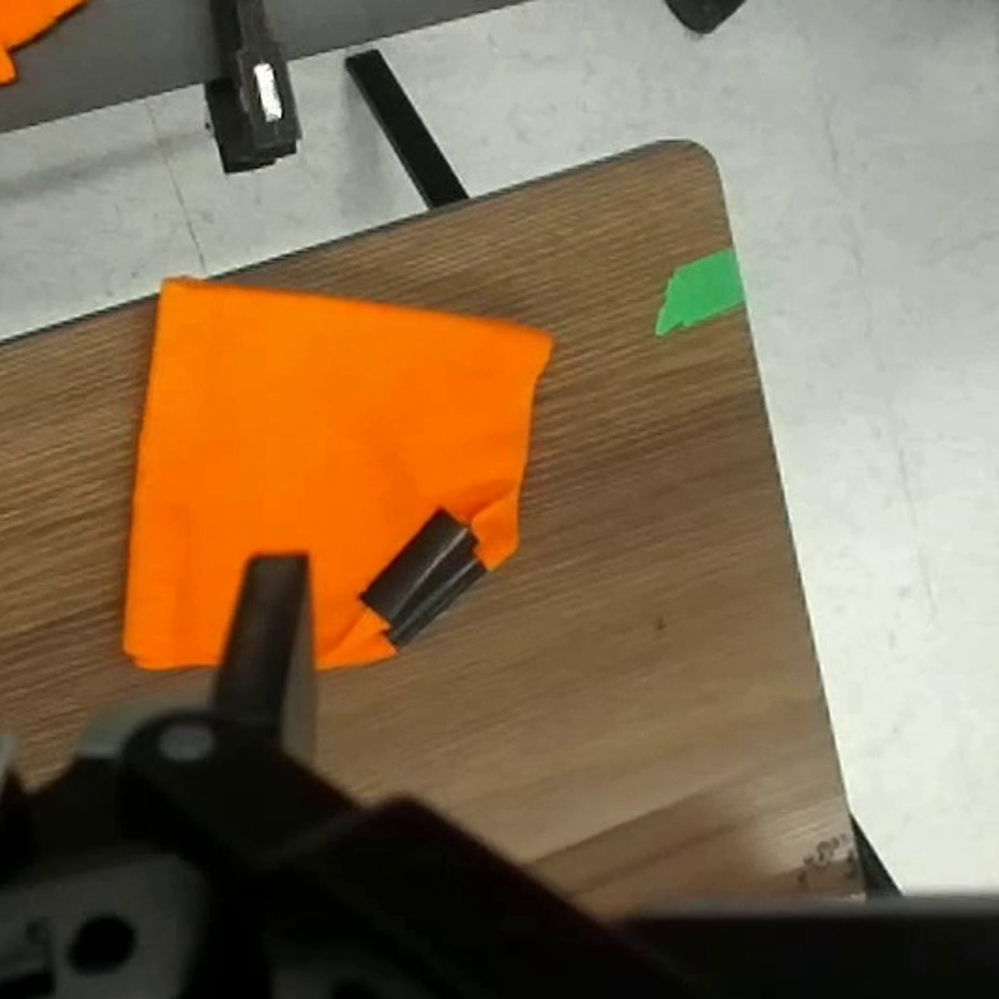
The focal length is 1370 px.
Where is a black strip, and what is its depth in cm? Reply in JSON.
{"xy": [422, 576], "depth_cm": 55.7}
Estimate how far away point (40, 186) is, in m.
1.137
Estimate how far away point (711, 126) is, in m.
1.275
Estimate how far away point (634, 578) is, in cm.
59.5
